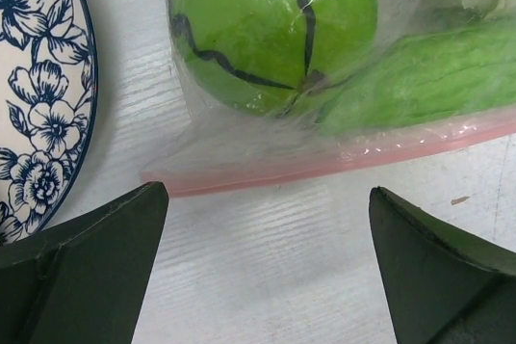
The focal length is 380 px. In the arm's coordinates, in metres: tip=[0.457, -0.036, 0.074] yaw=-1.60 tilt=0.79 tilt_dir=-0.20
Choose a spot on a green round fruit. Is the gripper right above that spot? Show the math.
Green round fruit: at (262, 8)
Where the gripper would land: (253, 172)
Offset right in the image ≈ -0.004 m
Offset up in the image ≈ 0.066 m
Image right, in the arm's axes = (cos(yaw), sin(yaw)) = (cos(-1.60), sin(-1.60)) = (-0.029, -1.000)
Image up, in the arm's axes = (-sin(yaw), cos(yaw)) = (1.000, -0.029)
Move = offset right × image right + offset up × image up = -0.004 × (-0.029, -1.000) + 0.066 × (1.000, -0.029) = (0.066, 0.002) m
New position = tip + move = (0.457, -0.036) + (0.066, 0.002) = (0.523, -0.034) m
Distance to move = √(0.066² + 0.002²) = 0.066 m
Lined up (within 0.02 m)? 0.066 ≥ 0.02, so no
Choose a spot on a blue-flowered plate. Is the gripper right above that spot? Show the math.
Blue-flowered plate: at (21, 80)
Where the gripper would land: (253, 172)
Offset right in the image ≈ -0.107 m
Offset up in the image ≈ 0.047 m
Image right, in the arm's axes = (cos(yaw), sin(yaw)) = (cos(-1.60), sin(-1.60)) = (-0.029, -1.000)
Image up, in the arm's axes = (-sin(yaw), cos(yaw)) = (1.000, -0.029)
Move = offset right × image right + offset up × image up = -0.107 × (-0.029, -1.000) + 0.047 × (1.000, -0.029) = (0.050, 0.106) m
New position = tip + move = (0.457, -0.036) + (0.050, 0.106) = (0.507, 0.070) m
Distance to move = √(0.050² + 0.106²) = 0.117 m
Lined up (within 0.02 m)? 0.117 ≥ 0.02, so no
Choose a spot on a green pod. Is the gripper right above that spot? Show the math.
Green pod: at (445, 70)
Where the gripper would land: (253, 172)
Offset right in the image ≈ 0.082 m
Offset up in the image ≈ 0.051 m
Image right, in the arm's axes = (cos(yaw), sin(yaw)) = (cos(-1.60), sin(-1.60)) = (-0.029, -1.000)
Image up, in the arm's axes = (-sin(yaw), cos(yaw)) = (1.000, -0.029)
Move = offset right × image right + offset up × image up = 0.082 × (-0.029, -1.000) + 0.051 × (1.000, -0.029) = (0.049, -0.083) m
New position = tip + move = (0.457, -0.036) + (0.049, -0.083) = (0.506, -0.119) m
Distance to move = √(0.049² + (-0.083)²) = 0.096 m
Lined up (within 0.02 m)? 0.096 ≥ 0.02, so no
